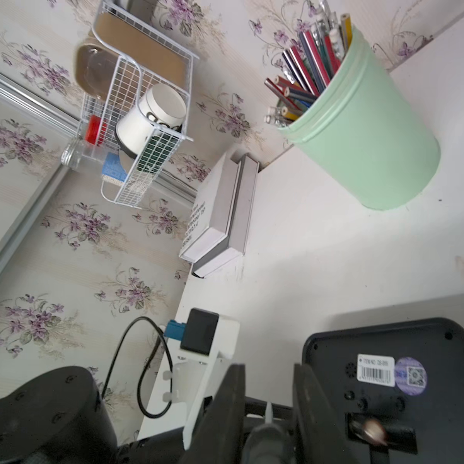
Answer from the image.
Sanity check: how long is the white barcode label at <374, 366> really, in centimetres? 2.9 centimetres
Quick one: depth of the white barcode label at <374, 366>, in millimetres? 211 millimetres
